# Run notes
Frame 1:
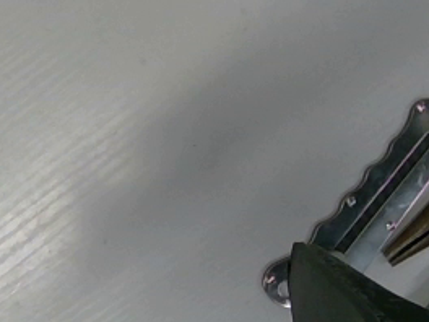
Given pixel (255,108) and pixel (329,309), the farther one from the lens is pixel (255,108).
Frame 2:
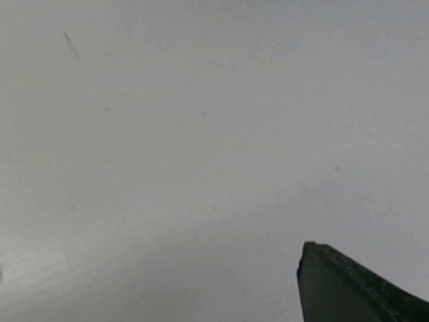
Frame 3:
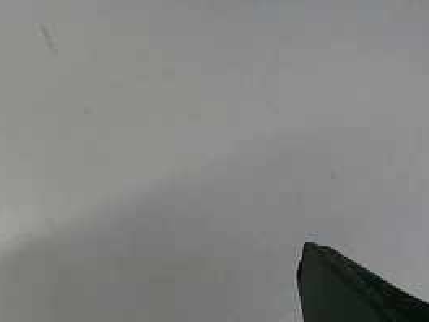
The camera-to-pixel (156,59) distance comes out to 341 mm.
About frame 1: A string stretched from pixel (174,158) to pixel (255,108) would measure 47 mm.
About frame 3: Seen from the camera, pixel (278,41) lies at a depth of 363 mm.
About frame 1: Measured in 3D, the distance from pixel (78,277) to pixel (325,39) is 169 mm.
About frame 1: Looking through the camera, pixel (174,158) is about 315 mm away.
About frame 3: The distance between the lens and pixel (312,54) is 368 mm.
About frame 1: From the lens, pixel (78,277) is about 310 mm away.
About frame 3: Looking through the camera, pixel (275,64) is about 360 mm away.
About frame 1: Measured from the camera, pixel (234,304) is 319 mm away.
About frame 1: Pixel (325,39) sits 323 mm from the camera.
